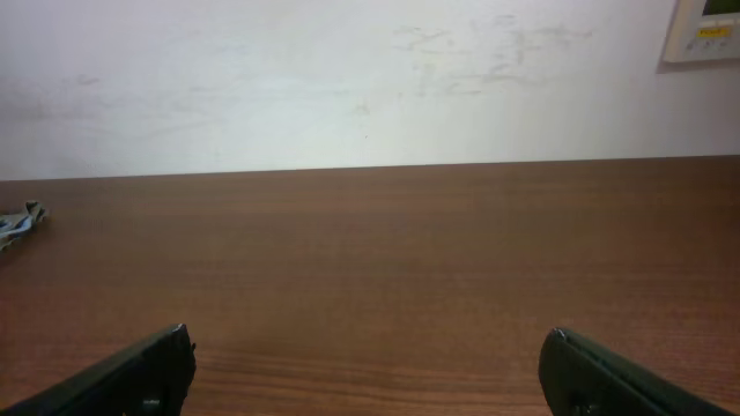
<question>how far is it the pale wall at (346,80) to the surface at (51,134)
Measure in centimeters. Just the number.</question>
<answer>55.5</answer>
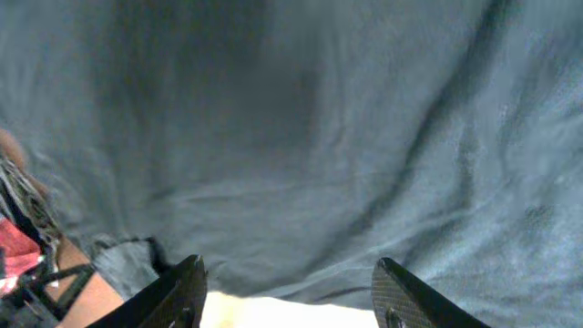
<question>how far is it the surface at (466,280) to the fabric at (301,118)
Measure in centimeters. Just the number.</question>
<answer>15.4</answer>
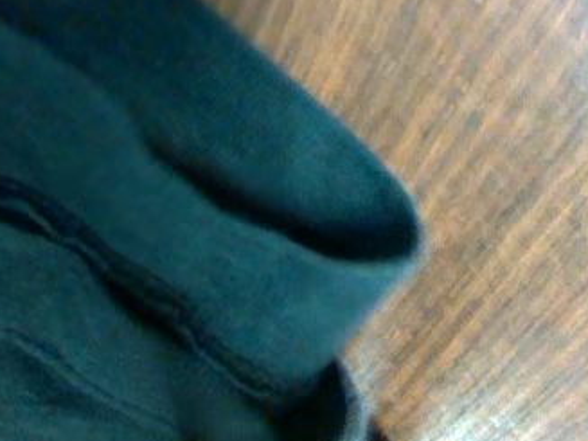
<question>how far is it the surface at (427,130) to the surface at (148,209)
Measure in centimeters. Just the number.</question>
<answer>3.6</answer>
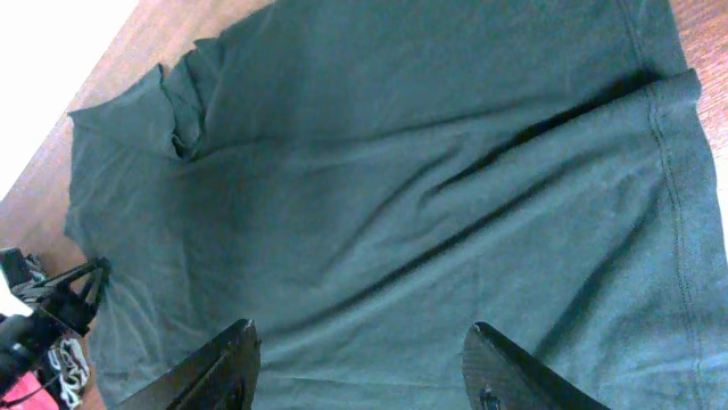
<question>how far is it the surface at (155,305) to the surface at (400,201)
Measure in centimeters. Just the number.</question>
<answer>37.5</answer>
